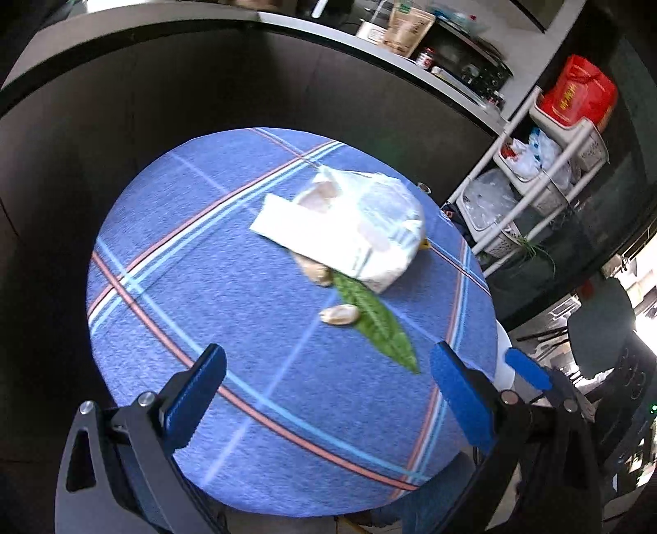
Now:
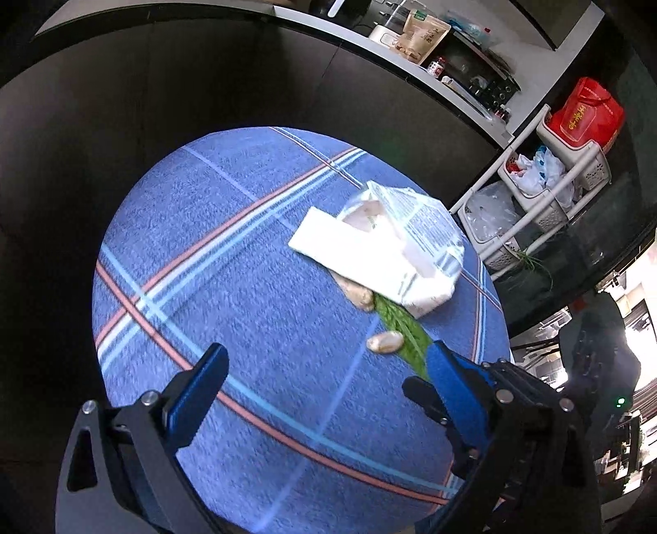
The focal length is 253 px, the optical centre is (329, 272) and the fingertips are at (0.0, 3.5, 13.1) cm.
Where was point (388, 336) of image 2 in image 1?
[341, 308]
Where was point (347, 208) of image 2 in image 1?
[302, 191]
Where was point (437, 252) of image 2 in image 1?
[392, 226]
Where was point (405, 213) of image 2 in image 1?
[356, 191]
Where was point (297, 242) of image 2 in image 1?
[257, 225]
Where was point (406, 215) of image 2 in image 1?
[357, 193]
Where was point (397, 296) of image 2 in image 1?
[352, 271]
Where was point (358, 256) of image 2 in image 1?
[312, 234]
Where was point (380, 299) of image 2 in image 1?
[337, 274]
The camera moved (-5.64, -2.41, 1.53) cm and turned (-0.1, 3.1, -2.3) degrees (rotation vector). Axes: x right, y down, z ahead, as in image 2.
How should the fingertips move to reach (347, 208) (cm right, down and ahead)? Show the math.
Same point in image 1: (302, 191)
Lens distortion: small
With the camera's turn undone = (302, 191) rotated by (0.1, -3.1, 2.3) degrees = (291, 189)
Shift in x = 291 - 347 = -56 px
Pixels from centre = 291 - 329 = -38 px
Depth = (focal length * move right - pixels from centre * move ahead) / shift = (253 * (-5.64) - (-38) * 1.53) / (-56) = (-1426.92 - (-58.14)) / (-56) = -1368.78 / (-56) = 24.4 cm
Right of the camera: about 1.8 cm
Down from the camera: about -6.4 cm
From the fingertips = (right, down, depth) - fingertips = (1.8, -6.4, 24.4) - (0.0, 3.5, 13.1) = (1.8, -9.9, 11.3) cm
Would closing now pinch that exact spot? no
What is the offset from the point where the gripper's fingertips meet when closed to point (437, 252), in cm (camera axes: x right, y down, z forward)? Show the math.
Same point in image 1: (392, 226)
Lens distortion: too large to triangulate
Depth: about 23.8 cm
Right of the camera: about 11.0 cm
Down from the camera: about -2.1 cm
From the fingertips = (right, down, depth) - fingertips = (11.0, -2.1, 23.8) - (0.0, 3.5, 13.1) = (11.0, -5.6, 10.7) cm
Would closing now pinch that exact spot? no
